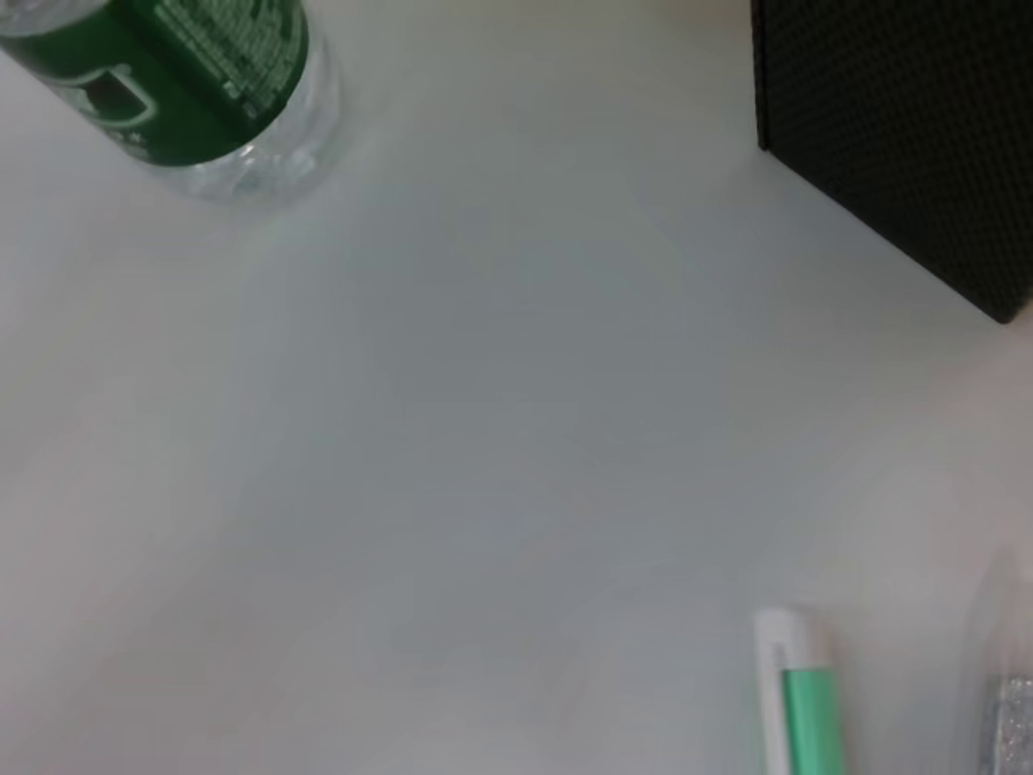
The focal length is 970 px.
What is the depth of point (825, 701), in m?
0.195
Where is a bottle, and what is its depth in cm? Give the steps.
Pixel: (217, 92)
Opposite edges: (65, 100), (341, 100)
Span in pixels = 341 - 65 = 276 px
Actual span ≈ 6.9 cm
Distance = focal length * actual span / span in pixels = 970 * 6.9 / 276 = 24.2 cm
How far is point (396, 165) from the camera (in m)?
0.260
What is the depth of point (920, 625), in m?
0.199
